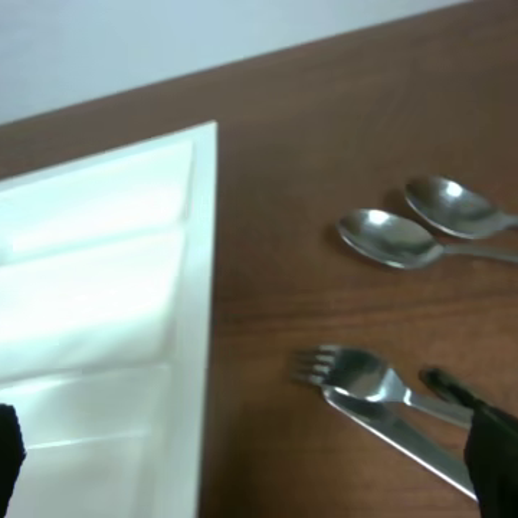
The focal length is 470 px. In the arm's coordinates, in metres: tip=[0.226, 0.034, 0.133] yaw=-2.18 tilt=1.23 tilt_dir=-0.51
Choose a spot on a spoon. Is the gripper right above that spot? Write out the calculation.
Spoon: pixel (452, 207)
Going straight down, the gripper lands: below the picture
Error right in the picture ≈ 0.105 m
Error up in the picture ≈ 0.195 m
Picture right, in the arm's axes = (cos(yaw), sin(yaw)) = (cos(-2.18), sin(-2.18)) = (-0.572, -0.820)
Picture up, in the arm's axes = (-sin(yaw), cos(yaw)) = (0.820, -0.572)
Move = error right × picture right + error up × picture up = 0.105 × (-0.572, -0.820) + 0.195 × (0.820, -0.572) = (0.100, -0.198) m
Goal = tip + move = (0.226, 0.034) + (0.100, -0.198) = (0.326, -0.164) m
Length of the move = √(0.100² + (-0.198)²) = 0.222 m
Lined up (within 0.02 m)? 0.222 ≥ 0.02, so no
